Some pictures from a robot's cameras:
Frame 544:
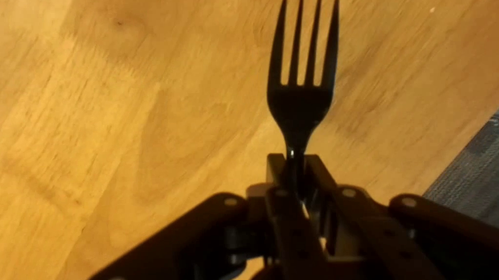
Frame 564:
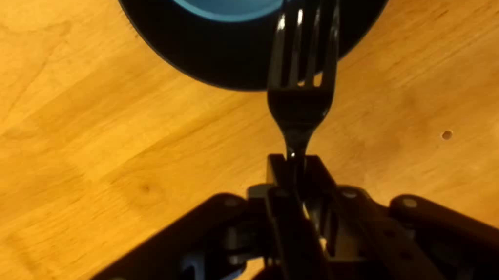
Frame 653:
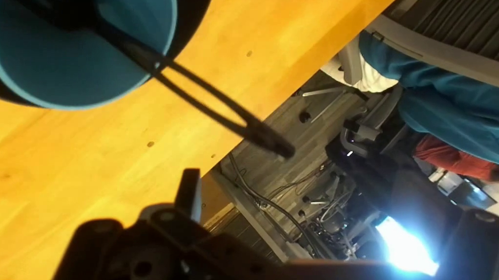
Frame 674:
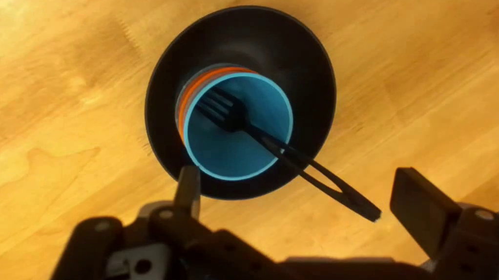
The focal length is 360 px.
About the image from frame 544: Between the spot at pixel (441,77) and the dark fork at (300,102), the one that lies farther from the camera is the spot at pixel (441,77).
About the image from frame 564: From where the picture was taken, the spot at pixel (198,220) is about 109 mm away.
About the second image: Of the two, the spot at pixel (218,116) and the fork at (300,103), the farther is the spot at pixel (218,116).
